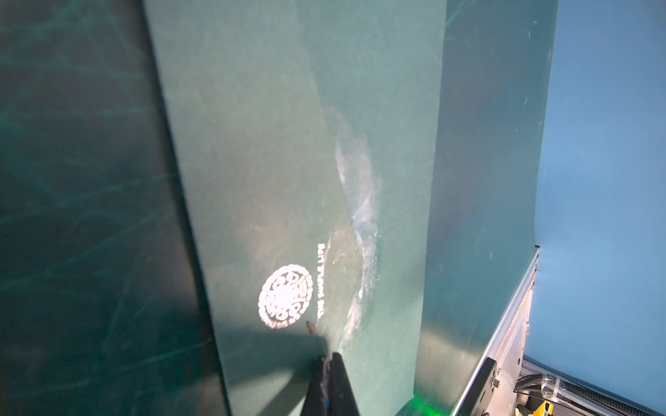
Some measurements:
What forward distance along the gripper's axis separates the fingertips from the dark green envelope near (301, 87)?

The dark green envelope near (301, 87): 1.1 cm.

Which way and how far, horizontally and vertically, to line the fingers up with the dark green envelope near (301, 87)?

0.8 cm to the left and 9.0 cm up in the gripper's frame.

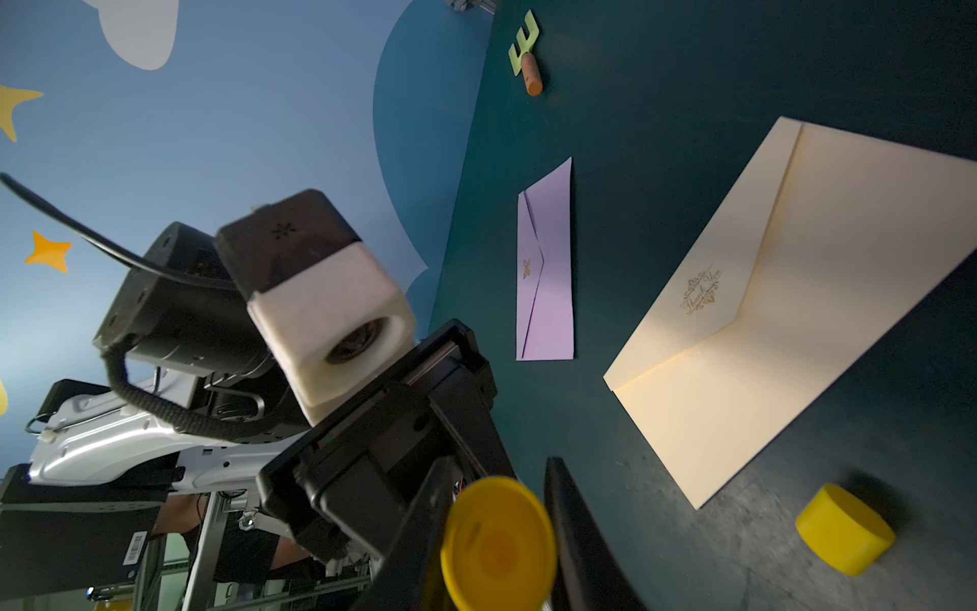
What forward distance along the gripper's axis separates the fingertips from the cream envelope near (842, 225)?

The cream envelope near (842, 225): 11.9 cm.

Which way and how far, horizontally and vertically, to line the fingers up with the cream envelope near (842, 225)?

18.7 cm to the right and 3.1 cm up in the gripper's frame.

